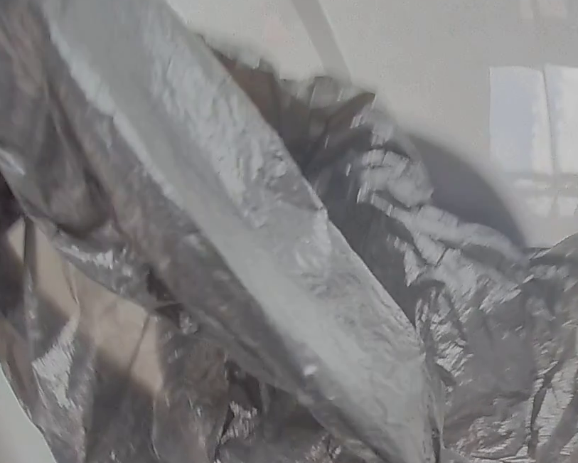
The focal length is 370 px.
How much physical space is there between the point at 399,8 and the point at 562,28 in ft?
0.881

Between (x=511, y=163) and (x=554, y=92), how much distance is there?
0.431 ft

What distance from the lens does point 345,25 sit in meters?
0.588

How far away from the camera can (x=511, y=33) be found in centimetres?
44.6

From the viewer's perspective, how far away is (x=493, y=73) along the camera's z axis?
1.434 feet

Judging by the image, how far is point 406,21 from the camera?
53.8 centimetres

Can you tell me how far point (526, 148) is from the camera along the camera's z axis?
383 millimetres

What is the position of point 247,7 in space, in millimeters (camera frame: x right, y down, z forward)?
(-110, -452, 729)

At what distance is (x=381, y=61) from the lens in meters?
0.527

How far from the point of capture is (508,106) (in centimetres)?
41.1

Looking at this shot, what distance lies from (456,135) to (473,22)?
8.61 inches

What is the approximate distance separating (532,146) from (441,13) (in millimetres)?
289

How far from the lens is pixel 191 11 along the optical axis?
0.821 metres

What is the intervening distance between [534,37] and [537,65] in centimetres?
6.0

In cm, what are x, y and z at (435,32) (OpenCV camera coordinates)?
(20.4, -31.4, 50.5)

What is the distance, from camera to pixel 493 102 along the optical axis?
423 millimetres

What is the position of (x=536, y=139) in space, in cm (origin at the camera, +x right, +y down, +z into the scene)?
(29.5, -12.3, 38.0)
